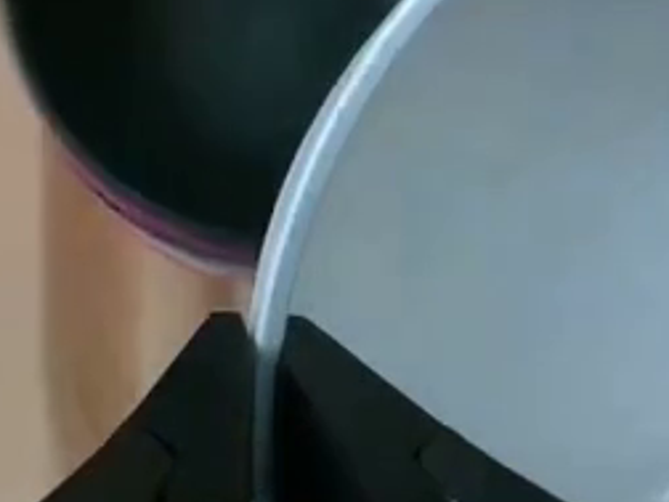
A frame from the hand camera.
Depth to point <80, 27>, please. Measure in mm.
230
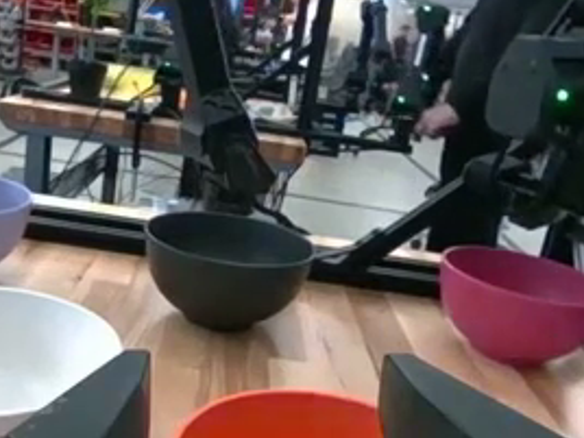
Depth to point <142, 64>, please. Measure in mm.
2025
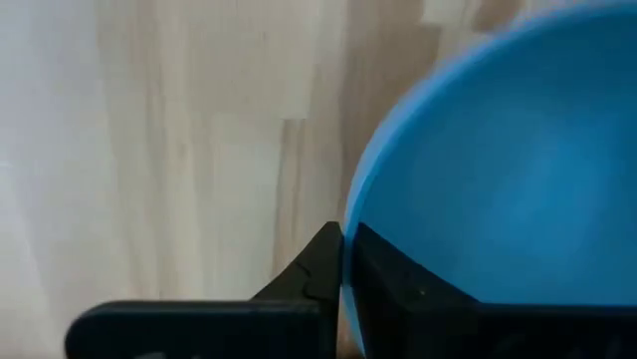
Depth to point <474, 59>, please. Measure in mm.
101
